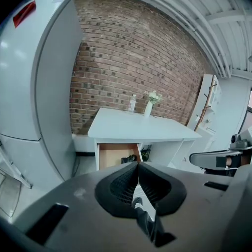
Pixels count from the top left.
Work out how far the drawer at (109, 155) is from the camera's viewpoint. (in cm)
~53.5 cm.

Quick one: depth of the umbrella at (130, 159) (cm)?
~50.0 cm.

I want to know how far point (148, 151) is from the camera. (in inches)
~47.9 in.

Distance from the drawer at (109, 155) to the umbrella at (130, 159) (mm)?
~160 mm.

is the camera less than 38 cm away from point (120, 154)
No.

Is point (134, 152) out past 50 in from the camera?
No.

